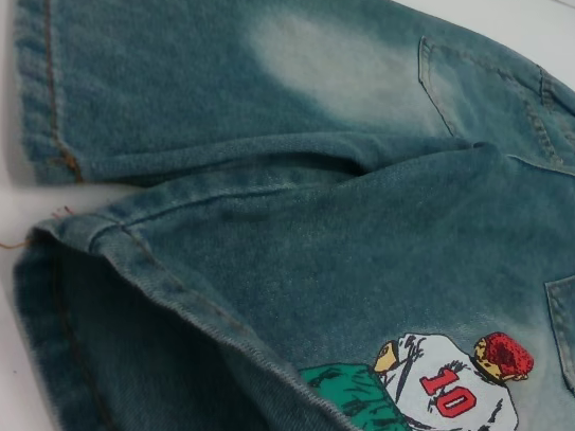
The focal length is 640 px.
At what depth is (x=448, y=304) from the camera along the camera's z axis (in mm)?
296

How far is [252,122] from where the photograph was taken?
0.30 meters

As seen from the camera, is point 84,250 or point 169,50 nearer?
point 84,250

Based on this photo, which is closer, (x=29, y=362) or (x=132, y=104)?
(x=29, y=362)

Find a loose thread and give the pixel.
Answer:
(9,245)

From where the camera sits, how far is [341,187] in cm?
27.0

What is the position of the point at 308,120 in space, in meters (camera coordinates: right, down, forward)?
(0.011, -0.048, 0.324)

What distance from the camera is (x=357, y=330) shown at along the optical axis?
256 mm

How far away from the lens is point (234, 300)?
0.23m

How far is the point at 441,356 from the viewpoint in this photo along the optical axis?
273mm

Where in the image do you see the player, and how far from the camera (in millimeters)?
[443, 396], 259 millimeters

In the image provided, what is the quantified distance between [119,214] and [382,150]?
13.7 cm

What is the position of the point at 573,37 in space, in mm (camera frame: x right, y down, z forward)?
(297, -185, 687)

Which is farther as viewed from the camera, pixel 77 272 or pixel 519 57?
pixel 519 57

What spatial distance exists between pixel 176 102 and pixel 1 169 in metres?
0.09

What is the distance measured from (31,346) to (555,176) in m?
0.31

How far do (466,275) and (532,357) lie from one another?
0.153ft

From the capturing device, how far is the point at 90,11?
0.28m

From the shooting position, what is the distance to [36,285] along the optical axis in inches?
7.78
